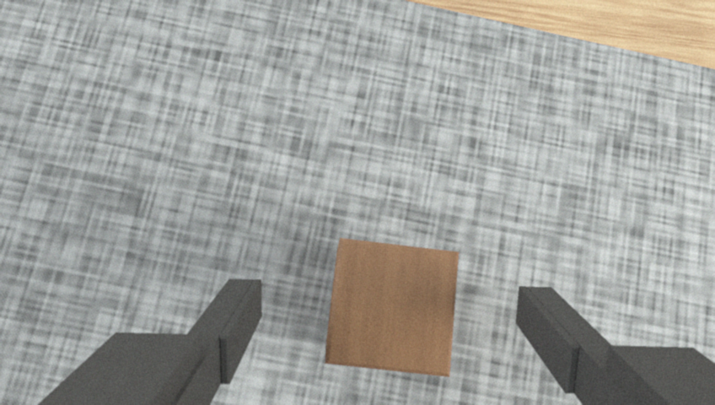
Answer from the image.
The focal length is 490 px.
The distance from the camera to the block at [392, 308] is 0.149 m.
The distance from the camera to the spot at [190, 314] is 0.195 m.
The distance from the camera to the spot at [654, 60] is 0.226 m.
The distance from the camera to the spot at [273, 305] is 0.197 m.
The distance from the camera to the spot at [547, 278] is 0.206 m.
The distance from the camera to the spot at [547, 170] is 0.214 m.
